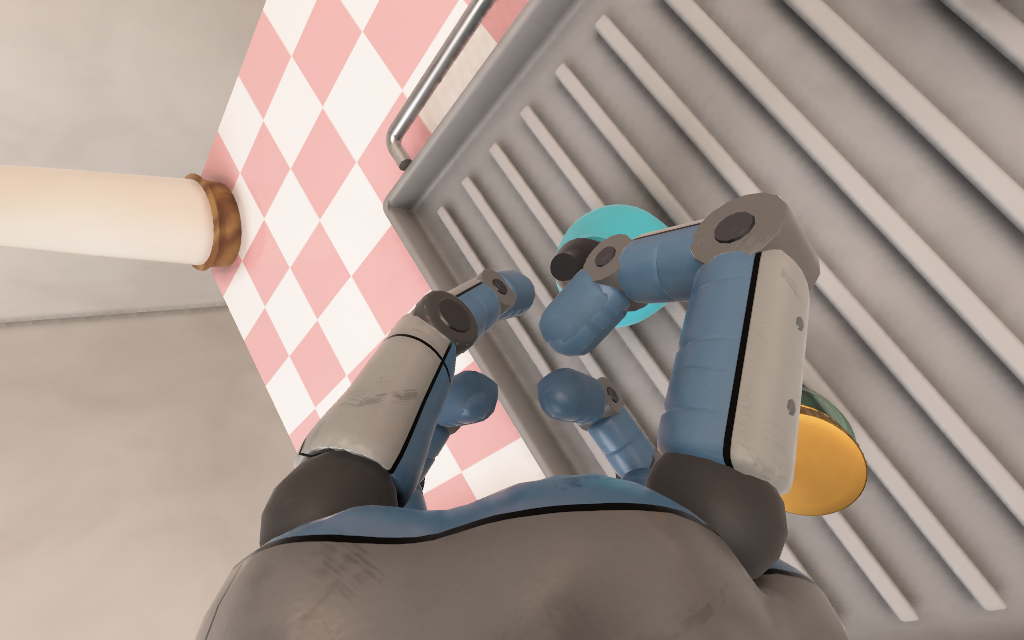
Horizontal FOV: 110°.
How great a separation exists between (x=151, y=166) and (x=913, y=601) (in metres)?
1.73

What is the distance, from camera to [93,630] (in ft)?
3.37

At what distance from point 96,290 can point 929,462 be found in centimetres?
213.2

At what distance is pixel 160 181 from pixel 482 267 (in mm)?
583

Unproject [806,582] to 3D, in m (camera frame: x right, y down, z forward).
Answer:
(0.038, 0.034, 0.046)

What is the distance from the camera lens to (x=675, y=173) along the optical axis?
0.29 meters

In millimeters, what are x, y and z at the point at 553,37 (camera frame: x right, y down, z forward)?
(37, -254, 324)

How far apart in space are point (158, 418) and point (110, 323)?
448mm

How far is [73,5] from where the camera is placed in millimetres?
747

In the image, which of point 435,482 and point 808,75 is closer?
point 808,75

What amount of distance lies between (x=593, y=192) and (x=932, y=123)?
20.4 centimetres

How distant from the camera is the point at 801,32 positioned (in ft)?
0.80

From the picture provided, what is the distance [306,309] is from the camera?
1.876ft

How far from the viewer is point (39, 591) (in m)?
1.00

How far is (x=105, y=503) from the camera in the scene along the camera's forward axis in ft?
3.85

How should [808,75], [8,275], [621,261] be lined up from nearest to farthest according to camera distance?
[621,261]
[808,75]
[8,275]

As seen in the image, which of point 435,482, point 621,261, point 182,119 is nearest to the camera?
point 621,261

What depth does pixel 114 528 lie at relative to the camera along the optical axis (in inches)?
45.60

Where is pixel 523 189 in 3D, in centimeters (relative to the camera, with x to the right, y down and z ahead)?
(1.1, -12.5, 34.5)

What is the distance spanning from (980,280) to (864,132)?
0.371ft

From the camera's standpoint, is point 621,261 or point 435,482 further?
point 435,482

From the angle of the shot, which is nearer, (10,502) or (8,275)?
(10,502)

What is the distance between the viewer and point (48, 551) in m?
1.05
